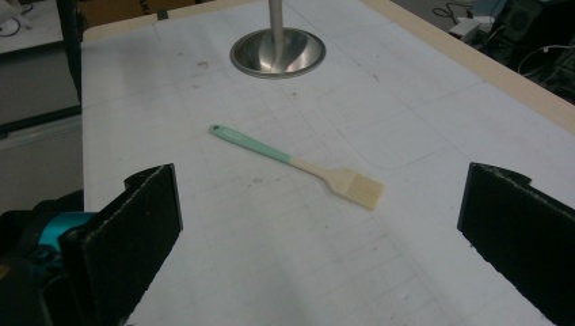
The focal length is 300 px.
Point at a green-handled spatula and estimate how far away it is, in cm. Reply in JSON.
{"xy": [350, 185], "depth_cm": 28.4}
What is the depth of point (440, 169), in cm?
30.2
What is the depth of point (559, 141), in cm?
32.1
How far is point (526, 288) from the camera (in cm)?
6.9
